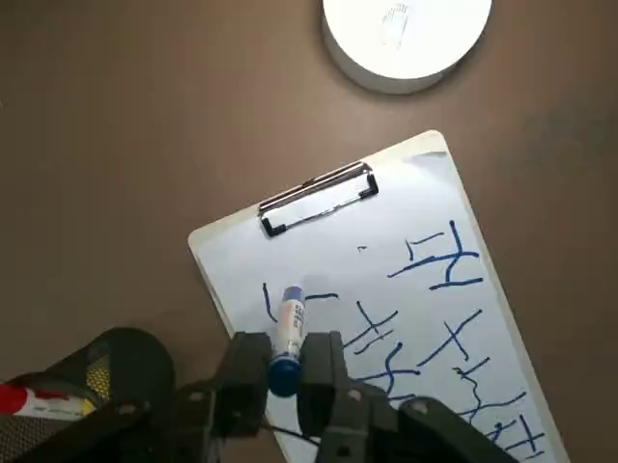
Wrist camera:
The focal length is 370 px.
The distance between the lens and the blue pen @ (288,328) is 15.6 centimeters.
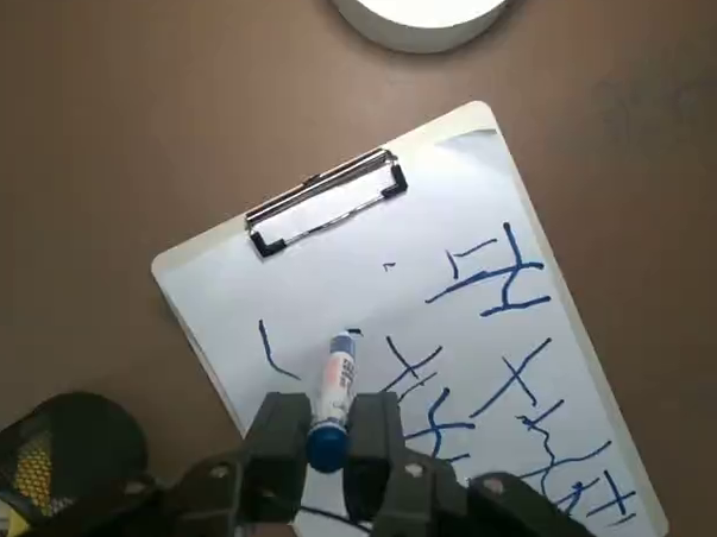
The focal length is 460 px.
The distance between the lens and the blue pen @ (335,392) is 15.2 centimeters.
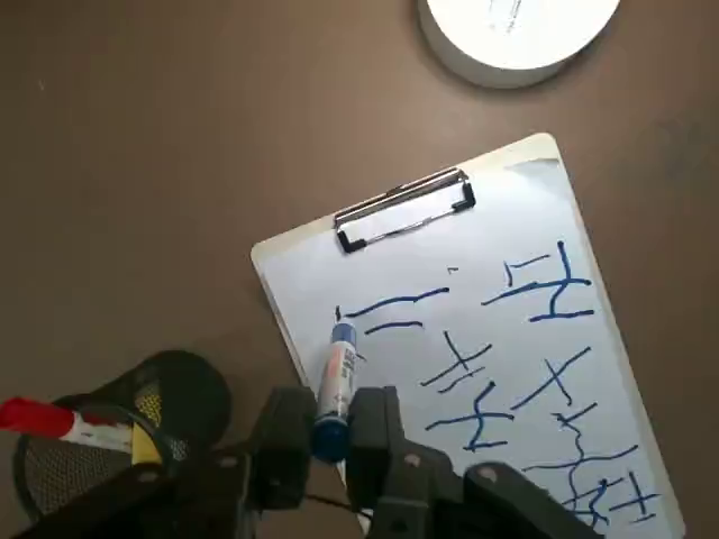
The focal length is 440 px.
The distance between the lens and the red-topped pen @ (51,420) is 21.4 centimeters.
